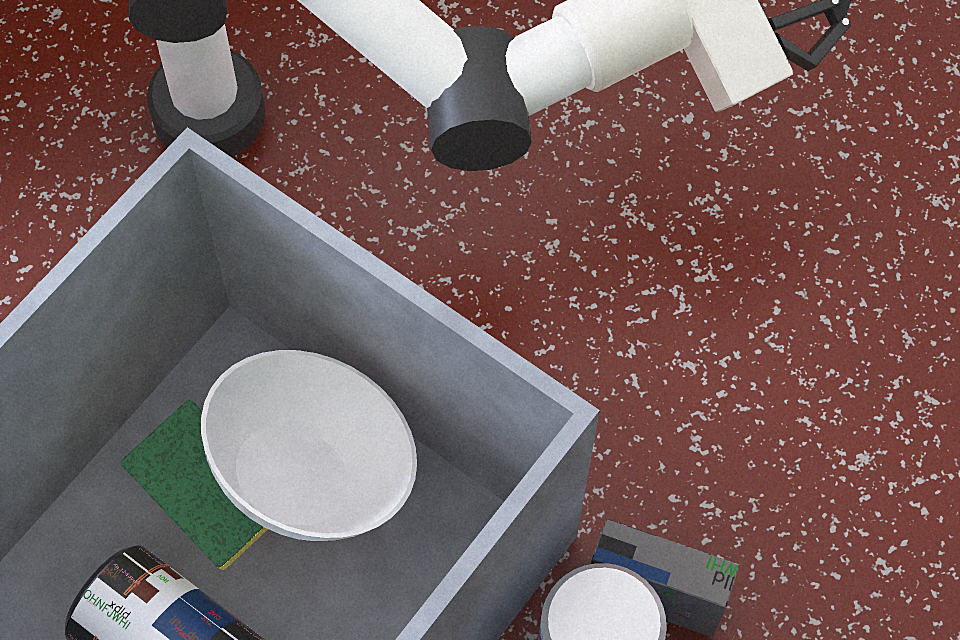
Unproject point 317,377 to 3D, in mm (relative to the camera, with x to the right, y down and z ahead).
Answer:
(-102, 36, 1180)

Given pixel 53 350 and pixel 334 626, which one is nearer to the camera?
pixel 53 350

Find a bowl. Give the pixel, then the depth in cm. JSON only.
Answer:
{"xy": [307, 445], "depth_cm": 117.8}

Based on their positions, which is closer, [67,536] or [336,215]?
[67,536]

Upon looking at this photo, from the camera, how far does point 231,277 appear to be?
1.254m

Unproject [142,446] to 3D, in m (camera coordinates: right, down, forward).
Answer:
(-0.207, 0.078, 1.157)

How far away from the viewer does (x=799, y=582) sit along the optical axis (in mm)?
1231

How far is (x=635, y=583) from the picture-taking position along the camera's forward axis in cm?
111.6

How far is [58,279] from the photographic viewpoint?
1074 mm

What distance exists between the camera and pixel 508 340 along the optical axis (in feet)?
4.273

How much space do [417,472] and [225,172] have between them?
26.5 centimetres

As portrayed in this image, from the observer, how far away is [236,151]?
1354mm

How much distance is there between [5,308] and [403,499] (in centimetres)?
35.4

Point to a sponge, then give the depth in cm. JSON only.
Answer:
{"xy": [191, 487], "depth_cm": 115.4}

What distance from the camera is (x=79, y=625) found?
114.8 cm

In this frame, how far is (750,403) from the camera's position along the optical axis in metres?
1.284

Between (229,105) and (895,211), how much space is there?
18.94 inches

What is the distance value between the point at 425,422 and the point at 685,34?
0.981ft

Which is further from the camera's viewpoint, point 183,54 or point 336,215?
point 336,215
